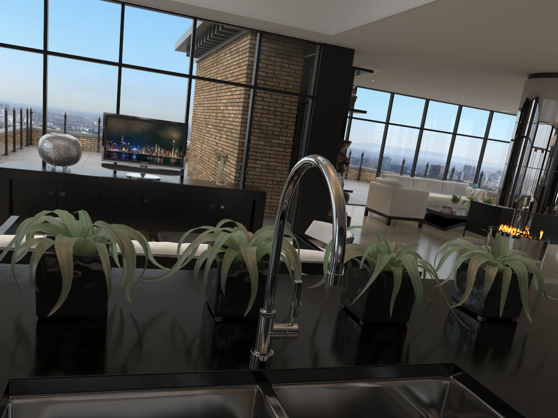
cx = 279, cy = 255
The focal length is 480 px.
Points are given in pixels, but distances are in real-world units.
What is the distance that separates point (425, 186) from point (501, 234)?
5.14 metres

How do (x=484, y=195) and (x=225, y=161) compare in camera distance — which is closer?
(x=225, y=161)

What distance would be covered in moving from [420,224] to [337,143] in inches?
140

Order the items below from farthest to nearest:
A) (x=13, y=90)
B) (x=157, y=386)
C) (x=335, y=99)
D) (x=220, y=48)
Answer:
(x=335, y=99)
(x=220, y=48)
(x=13, y=90)
(x=157, y=386)

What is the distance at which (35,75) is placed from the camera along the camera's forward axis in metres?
5.68

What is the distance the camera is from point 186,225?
6014 mm

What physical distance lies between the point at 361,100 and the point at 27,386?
37.2ft

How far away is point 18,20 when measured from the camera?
5.48 metres

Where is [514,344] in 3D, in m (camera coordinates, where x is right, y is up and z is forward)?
(0.61, -0.23, 1.24)

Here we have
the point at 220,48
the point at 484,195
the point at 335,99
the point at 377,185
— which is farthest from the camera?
the point at 484,195

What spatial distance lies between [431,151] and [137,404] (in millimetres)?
12353

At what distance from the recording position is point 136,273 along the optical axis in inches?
54.2

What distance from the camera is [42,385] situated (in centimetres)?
81

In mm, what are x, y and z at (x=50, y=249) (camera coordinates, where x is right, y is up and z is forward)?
(-512, 14, 1081)

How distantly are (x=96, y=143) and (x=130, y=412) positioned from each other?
585 cm

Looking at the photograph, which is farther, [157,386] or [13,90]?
[13,90]

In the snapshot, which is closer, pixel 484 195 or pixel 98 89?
pixel 98 89

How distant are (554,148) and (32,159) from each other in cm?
673

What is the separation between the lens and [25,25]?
18.1 feet

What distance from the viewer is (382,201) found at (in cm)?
968

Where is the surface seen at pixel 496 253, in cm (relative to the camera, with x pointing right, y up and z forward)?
(65, 0, 143)

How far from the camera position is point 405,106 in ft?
38.0

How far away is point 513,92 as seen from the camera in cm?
870
